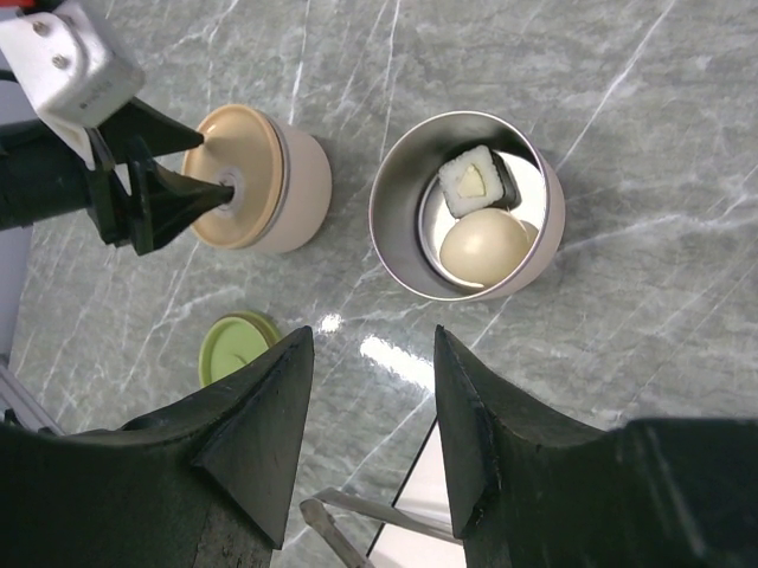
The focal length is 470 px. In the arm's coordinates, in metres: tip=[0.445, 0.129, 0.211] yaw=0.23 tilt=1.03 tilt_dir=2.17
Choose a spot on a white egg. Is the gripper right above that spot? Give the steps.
White egg: pixel (488, 243)
Going straight down, the gripper lands at: (533, 321)
Error right in the image ≈ -0.015 m
Error up in the image ≈ 0.050 m
Image right, in the arm's axes = (cos(yaw), sin(yaw)) = (cos(0.23), sin(0.23)) = (0.974, 0.228)
Image up, in the arm's axes = (-sin(yaw), cos(yaw)) = (-0.228, 0.974)
Move = error right × image right + error up × image up = -0.015 × (0.974, 0.228) + 0.050 × (-0.228, 0.974) = (-0.026, 0.045) m
New position = tip + move = (0.445, 0.129) + (-0.026, 0.045) = (0.419, 0.174) m
Length of the move = √((-0.026)² + 0.045²) = 0.052 m
Lined up (within 0.02 m)? 0.052 ≥ 0.02, so no
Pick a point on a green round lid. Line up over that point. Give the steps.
Green round lid: pixel (243, 336)
Going straight down, the gripper lands at: (533, 321)
Error right in the image ≈ -0.271 m
Error up in the image ≈ -0.020 m
Image right, in the arm's axes = (cos(yaw), sin(yaw)) = (cos(0.23), sin(0.23)) = (0.974, 0.228)
Image up, in the arm's axes = (-sin(yaw), cos(yaw)) = (-0.228, 0.974)
Move = error right × image right + error up × image up = -0.271 × (0.974, 0.228) + (-0.020) × (-0.228, 0.974) = (-0.259, -0.081) m
New position = tip + move = (0.445, 0.129) + (-0.259, -0.081) = (0.186, 0.048) m
Length of the move = √((-0.259)² + (-0.081)²) = 0.271 m
Already lined up (within 0.02 m)? 0.271 ≥ 0.02, so no
